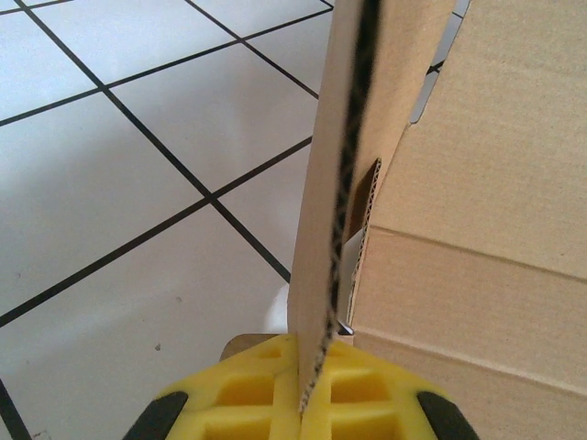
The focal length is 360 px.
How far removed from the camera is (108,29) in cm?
23.7

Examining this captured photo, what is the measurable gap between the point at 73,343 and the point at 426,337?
130mm

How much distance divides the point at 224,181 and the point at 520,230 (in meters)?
0.131

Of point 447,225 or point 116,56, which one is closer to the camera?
point 447,225

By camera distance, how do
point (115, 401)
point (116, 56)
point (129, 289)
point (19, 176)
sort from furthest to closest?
1. point (116, 56)
2. point (19, 176)
3. point (129, 289)
4. point (115, 401)

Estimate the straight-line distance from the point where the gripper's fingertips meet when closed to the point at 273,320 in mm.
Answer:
48

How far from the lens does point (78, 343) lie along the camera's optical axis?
0.415ft

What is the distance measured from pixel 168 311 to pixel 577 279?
0.173 meters

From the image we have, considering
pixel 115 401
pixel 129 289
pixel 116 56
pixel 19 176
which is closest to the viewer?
pixel 115 401

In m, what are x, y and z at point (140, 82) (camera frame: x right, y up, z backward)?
(-0.089, 0.082, -0.211)

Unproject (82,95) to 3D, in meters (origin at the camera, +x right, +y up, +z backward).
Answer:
(-0.115, 0.070, -0.198)

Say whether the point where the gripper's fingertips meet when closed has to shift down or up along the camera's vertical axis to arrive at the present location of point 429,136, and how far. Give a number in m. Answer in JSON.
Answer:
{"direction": "up", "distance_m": 0.064}

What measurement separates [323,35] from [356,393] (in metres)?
0.265

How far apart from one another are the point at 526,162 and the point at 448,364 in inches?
3.10

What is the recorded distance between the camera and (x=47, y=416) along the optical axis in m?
0.113

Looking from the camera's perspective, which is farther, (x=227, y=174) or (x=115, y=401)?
(x=227, y=174)

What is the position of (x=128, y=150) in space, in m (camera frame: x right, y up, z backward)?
(-0.081, 0.036, -0.180)

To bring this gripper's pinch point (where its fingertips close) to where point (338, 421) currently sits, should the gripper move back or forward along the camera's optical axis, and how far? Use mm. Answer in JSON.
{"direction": "back", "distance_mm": 37}

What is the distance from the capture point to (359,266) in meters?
0.146

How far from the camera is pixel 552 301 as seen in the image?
15.3 centimetres

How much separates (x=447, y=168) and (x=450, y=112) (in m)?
0.022

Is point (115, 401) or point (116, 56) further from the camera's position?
point (116, 56)

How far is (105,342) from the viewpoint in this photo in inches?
5.04

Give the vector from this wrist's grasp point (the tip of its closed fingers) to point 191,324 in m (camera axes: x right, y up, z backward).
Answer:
(-0.039, -0.004, -0.042)

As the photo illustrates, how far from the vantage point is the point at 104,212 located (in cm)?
15.8

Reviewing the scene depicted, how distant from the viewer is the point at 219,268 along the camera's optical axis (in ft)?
0.494

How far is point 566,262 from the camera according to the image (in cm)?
15.2
